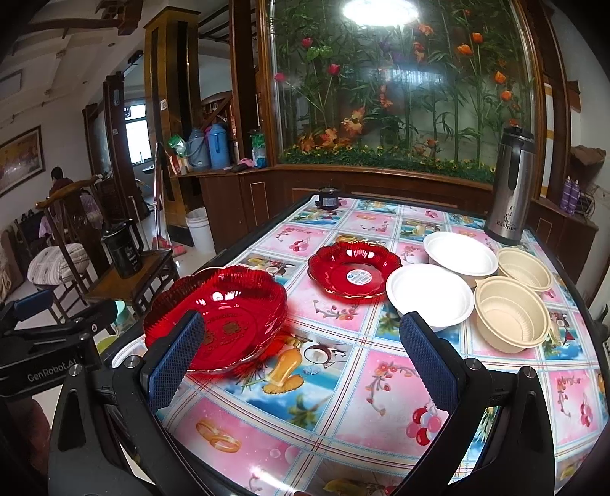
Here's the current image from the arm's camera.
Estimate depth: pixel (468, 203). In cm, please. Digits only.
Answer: 111.3
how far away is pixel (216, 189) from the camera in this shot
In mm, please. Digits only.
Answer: 1649
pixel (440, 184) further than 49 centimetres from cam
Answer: yes
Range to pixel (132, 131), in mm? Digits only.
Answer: 3440
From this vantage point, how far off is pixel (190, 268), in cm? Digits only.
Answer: 185.4
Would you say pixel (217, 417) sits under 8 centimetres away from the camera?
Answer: no
